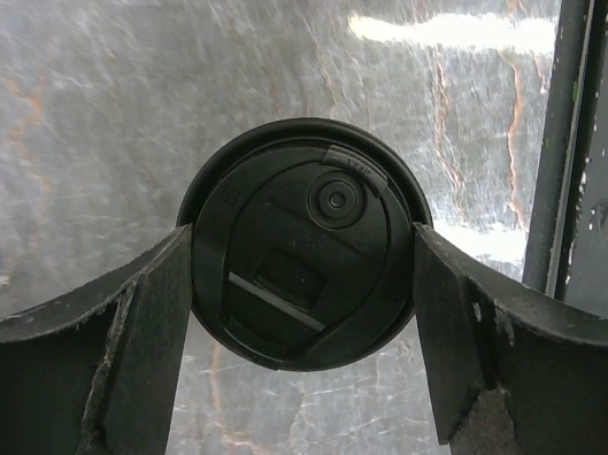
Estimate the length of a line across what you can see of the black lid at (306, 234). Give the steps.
Real size ≈ 8.2 cm
Endpoints: (287, 120), (330, 366)
Size in pixels = sqrt((330 - 287)^2 + (366 - 120)^2) = 250 px
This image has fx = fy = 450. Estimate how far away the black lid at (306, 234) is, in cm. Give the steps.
Depth = focal length * real size / size in pixels = 450 * 8.2 / 250 = 14.8 cm
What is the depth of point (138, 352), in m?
0.096
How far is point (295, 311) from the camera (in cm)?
14.5
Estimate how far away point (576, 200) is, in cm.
26.0
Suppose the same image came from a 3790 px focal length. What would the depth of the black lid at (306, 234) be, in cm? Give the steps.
Depth = focal length * real size / size in pixels = 3790 * 8.2 / 250 = 124.3 cm
